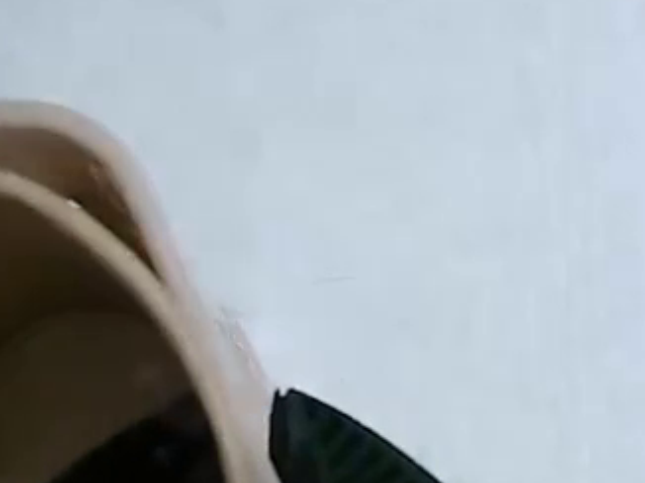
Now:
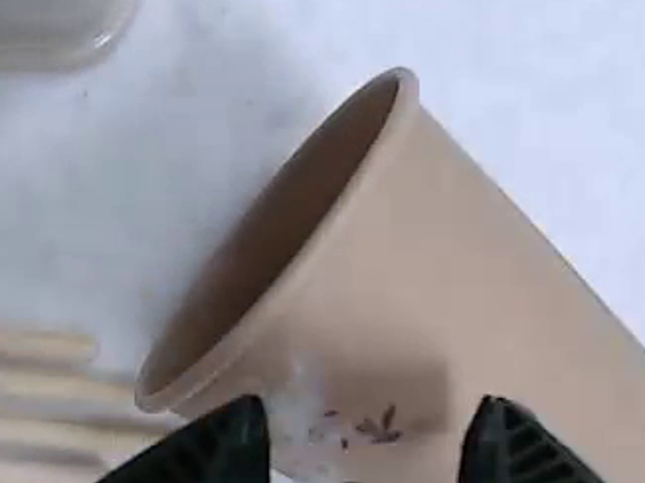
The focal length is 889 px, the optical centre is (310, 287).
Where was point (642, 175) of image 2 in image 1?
out of view
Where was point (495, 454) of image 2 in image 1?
on the gripper
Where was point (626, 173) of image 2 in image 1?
out of view
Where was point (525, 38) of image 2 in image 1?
out of view
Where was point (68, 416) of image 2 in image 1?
out of view
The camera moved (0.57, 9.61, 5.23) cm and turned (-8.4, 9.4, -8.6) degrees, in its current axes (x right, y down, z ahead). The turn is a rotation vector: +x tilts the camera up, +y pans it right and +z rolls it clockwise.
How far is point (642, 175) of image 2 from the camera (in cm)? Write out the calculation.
Same point in image 1: out of view, so can't triangulate
Estimated depth ≈ 20.7 cm
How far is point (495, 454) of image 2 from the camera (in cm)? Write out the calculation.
Same point in image 1: it moves with the camera, so can't triangulate
Estimated depth ≈ 11.5 cm
